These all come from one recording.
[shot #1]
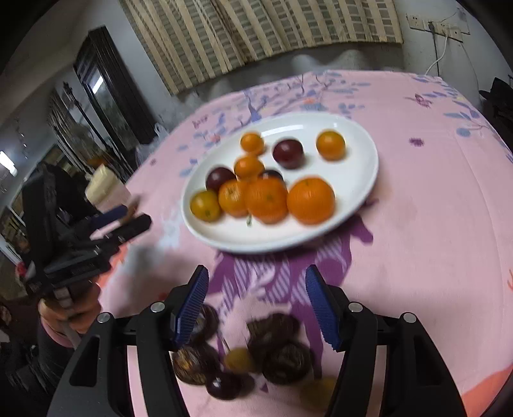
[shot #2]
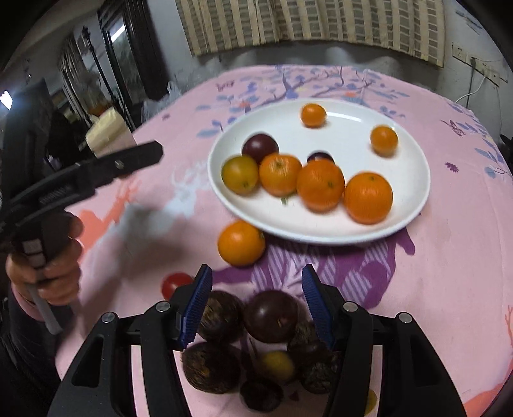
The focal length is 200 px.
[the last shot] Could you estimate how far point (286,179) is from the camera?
0.175 meters

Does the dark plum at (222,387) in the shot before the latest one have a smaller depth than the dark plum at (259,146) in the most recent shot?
yes

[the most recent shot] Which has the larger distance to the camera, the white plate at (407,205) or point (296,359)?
the white plate at (407,205)

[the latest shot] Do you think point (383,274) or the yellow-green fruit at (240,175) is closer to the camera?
point (383,274)

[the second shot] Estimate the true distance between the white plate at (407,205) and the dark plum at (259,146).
0.159 meters

